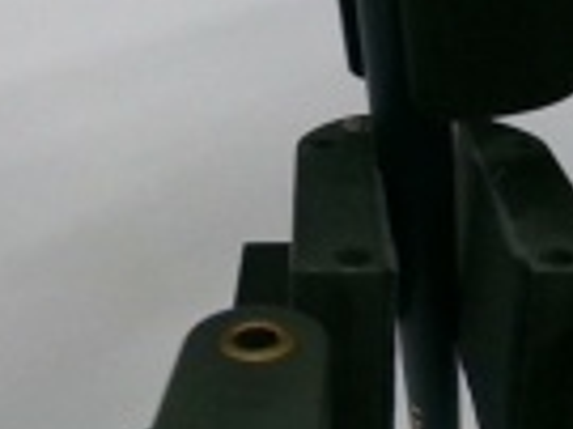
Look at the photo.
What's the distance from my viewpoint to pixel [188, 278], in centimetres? 25.8 centimetres
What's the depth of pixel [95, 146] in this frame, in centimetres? 28.9 centimetres
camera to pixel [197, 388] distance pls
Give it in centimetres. 6.7 centimetres
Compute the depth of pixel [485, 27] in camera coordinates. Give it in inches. 3.3 inches
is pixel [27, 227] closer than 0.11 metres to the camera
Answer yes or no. No
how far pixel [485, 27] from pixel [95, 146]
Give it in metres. 0.220 metres
